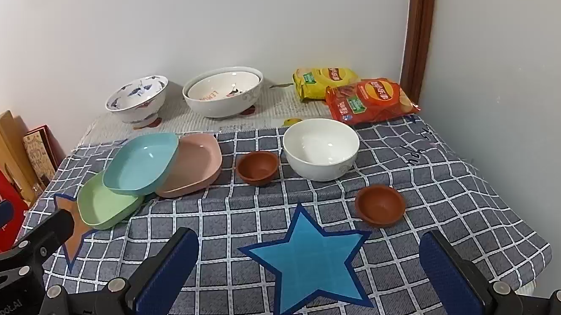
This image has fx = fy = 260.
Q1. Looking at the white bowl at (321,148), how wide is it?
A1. about 11.8 centimetres

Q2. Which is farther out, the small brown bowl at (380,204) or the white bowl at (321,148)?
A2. the white bowl

